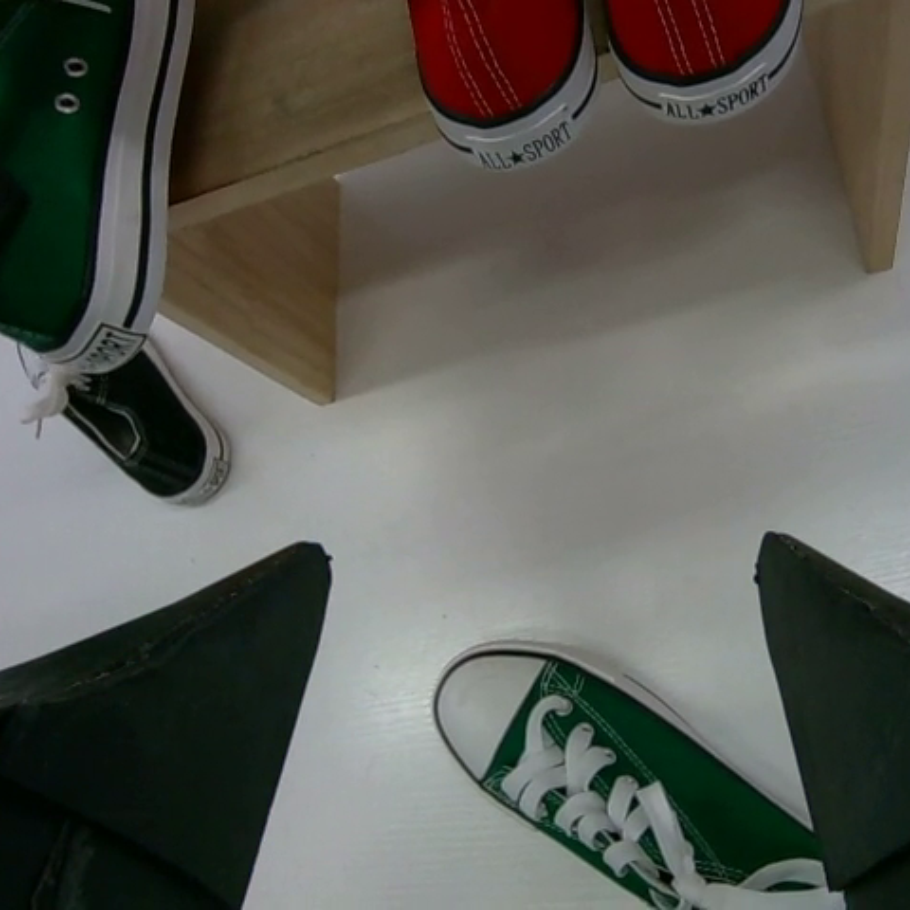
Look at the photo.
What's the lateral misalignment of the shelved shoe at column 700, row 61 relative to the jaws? 47 millimetres to the right.
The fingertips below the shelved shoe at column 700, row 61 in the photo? Yes.
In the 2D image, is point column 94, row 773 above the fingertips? No.
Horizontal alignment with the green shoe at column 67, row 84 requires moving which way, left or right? Left.
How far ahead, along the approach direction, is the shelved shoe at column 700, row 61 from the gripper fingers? Around 161 millimetres.
